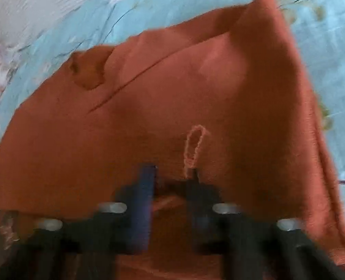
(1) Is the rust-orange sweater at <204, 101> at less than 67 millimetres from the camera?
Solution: No.
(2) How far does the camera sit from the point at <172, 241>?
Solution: About 119 millimetres.
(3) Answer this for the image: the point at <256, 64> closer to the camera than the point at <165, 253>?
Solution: No.
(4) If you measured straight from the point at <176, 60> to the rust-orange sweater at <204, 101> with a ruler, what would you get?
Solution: It comes to 50 millimetres.
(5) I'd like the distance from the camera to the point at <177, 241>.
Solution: 117 millimetres, roughly.
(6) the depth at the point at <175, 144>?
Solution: I'd say 153 millimetres.
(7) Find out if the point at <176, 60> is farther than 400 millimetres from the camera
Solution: No.
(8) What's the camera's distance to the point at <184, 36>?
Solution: The point at <184, 36> sits about 189 millimetres away.
